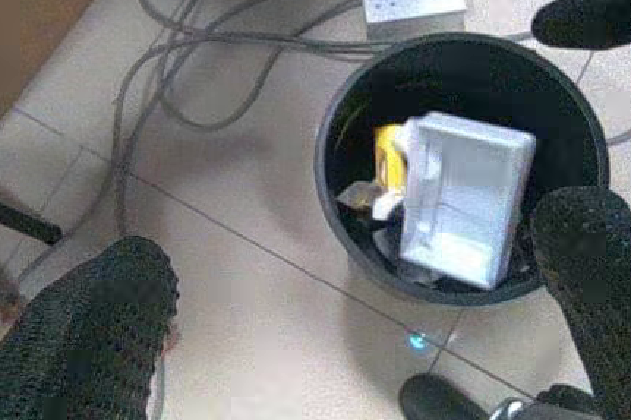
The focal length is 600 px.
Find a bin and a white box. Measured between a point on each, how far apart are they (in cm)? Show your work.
Bin: at (349, 114), depth ≈ 55.7 cm
White box: at (463, 202), depth ≈ 55.2 cm
Offset in the image plane ≈ 13.3 cm
Depth offset = 55.7 - 55.2 = 0.5 cm
Distance = √(offset in the image plane² + depth offset²) = √(13.3² + 0.5²) = 13.3 cm
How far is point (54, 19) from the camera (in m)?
0.802
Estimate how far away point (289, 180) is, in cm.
76.1
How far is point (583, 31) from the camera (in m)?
0.248
